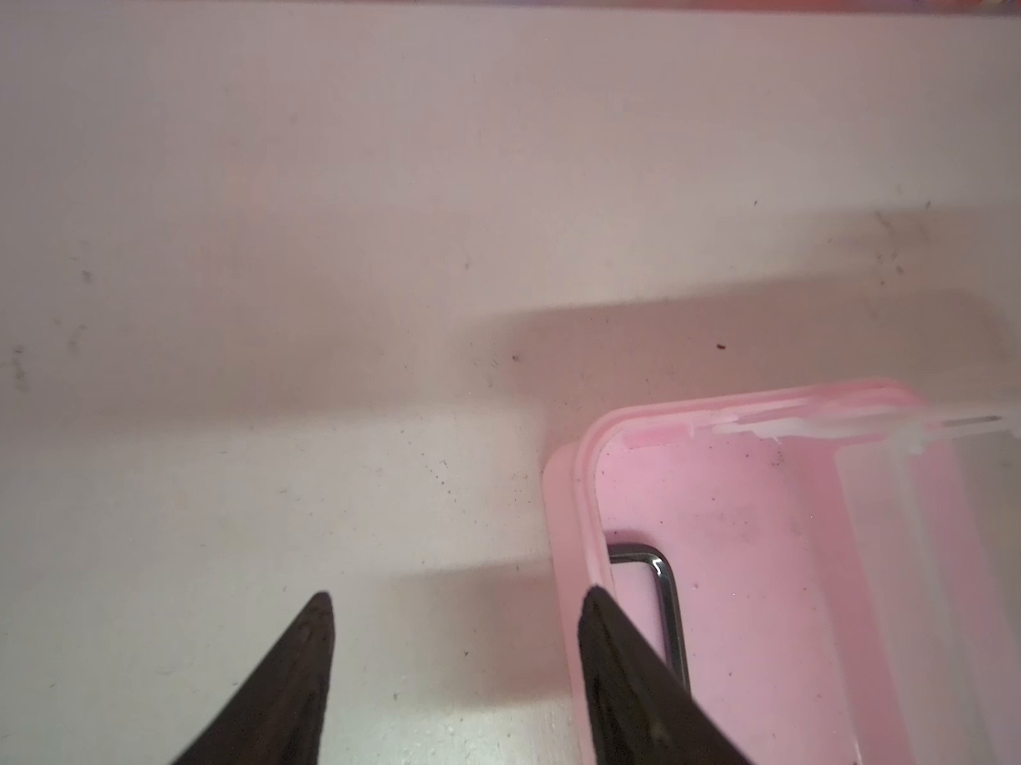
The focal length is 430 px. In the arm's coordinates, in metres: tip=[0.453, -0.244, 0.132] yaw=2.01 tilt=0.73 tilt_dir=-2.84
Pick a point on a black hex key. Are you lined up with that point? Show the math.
Black hex key: at (663, 582)
Going straight down, the gripper lands at: (421, 552)
Gap right in the picture ≈ 0.118 m
Gap up in the picture ≈ -0.015 m
Picture right, in the arm's axes = (cos(yaw), sin(yaw)) = (cos(2.01), sin(2.01)) = (-0.425, 0.905)
Picture up, in the arm's axes = (-sin(yaw), cos(yaw)) = (-0.905, -0.425)
Move = gap right × picture right + gap up × picture up = 0.118 × (-0.425, 0.905) + (-0.015) × (-0.905, -0.425) = (-0.037, 0.113) m
Target = tip + move = (0.453, -0.244) + (-0.037, 0.113) = (0.416, -0.131) m
Distance to move = √((-0.037)² + 0.113²) = 0.119 m
Lined up (within 0.02 m)? 0.119 ≥ 0.02, so no
